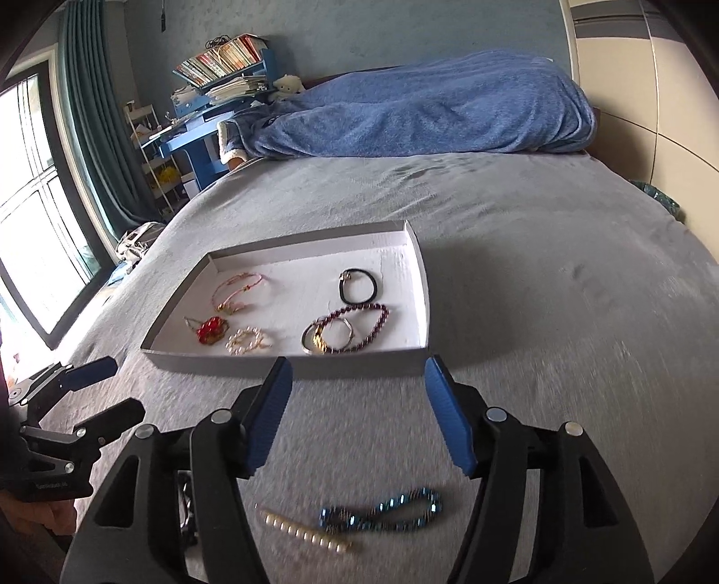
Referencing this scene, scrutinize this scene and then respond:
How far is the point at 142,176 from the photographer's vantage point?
4.809ft

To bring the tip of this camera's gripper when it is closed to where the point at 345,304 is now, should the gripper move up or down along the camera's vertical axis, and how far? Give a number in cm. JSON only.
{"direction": "up", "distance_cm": 2.7}

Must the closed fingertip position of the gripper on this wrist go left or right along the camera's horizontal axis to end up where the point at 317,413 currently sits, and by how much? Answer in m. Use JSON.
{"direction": "left", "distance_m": 0.030}

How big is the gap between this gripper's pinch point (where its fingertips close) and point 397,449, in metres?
0.08

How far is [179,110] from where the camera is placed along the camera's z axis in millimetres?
1285

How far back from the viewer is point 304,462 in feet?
0.54

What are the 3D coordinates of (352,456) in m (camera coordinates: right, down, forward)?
(-0.002, 0.109, 0.164)

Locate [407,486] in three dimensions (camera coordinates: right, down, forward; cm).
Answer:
(3.2, 12.1, 14.1)

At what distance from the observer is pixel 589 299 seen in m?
0.22

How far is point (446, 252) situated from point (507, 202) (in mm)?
206

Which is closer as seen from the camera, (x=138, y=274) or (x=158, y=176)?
(x=138, y=274)

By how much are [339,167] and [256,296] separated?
1.771 feet

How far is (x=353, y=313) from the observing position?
0.27m

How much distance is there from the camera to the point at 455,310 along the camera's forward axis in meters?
0.25

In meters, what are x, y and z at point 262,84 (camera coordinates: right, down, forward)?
(-0.487, -1.094, 1.066)

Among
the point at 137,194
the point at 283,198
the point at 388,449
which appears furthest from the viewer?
the point at 137,194

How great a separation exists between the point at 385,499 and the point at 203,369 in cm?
19.4

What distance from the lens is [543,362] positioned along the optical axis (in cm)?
18.4

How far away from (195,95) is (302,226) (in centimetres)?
169.6

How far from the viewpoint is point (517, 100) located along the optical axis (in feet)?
1.93

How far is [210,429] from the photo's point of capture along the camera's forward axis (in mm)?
64

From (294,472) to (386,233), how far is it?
27.4 centimetres

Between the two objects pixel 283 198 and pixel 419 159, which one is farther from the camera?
pixel 419 159

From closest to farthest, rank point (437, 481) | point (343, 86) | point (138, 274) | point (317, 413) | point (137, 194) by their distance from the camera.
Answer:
point (437, 481) → point (317, 413) → point (138, 274) → point (343, 86) → point (137, 194)

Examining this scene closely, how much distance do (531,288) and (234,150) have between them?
1.03m

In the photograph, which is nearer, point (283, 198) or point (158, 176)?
point (283, 198)

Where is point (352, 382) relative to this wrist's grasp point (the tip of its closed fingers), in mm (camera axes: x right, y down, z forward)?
(-4, 33, 81)
